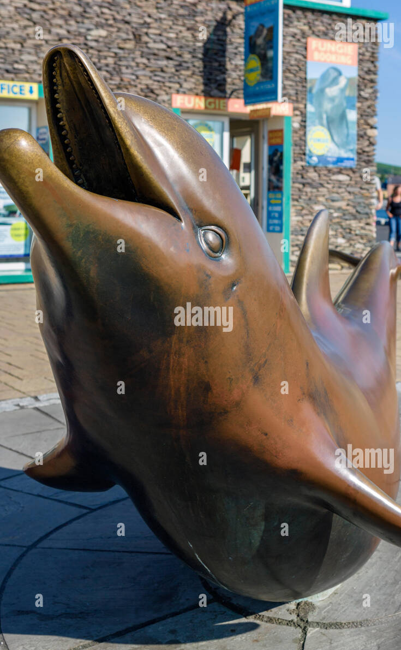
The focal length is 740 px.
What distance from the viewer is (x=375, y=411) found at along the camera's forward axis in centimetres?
269

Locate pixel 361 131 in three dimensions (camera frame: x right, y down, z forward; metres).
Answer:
(3.75, -4.48, 17.30)

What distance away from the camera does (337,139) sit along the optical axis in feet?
55.6

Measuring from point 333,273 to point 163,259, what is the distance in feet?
48.5

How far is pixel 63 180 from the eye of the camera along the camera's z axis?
67.1 inches

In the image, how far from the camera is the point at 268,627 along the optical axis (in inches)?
103

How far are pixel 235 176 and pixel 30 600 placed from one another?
1480cm

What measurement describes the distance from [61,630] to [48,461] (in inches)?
24.0

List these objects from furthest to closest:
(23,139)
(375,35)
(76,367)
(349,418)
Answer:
(375,35) → (349,418) → (76,367) → (23,139)

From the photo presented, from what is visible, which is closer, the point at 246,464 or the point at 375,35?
the point at 246,464

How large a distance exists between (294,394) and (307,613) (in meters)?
1.04

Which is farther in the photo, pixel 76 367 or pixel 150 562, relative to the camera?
pixel 150 562

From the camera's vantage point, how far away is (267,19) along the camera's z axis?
14.5 meters

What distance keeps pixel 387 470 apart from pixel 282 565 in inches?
21.1

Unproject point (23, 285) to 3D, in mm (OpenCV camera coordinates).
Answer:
(-3335, -738, 13973)

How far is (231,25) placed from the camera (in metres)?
15.3

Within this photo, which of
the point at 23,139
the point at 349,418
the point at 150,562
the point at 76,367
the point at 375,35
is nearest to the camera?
the point at 23,139

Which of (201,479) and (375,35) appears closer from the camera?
(201,479)

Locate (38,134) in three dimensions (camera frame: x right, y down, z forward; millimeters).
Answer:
(-3000, -3524, 13820)

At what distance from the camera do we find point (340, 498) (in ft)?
6.88

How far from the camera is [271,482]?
2137 mm

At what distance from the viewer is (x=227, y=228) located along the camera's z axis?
2.00 metres

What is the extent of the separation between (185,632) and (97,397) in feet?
3.52
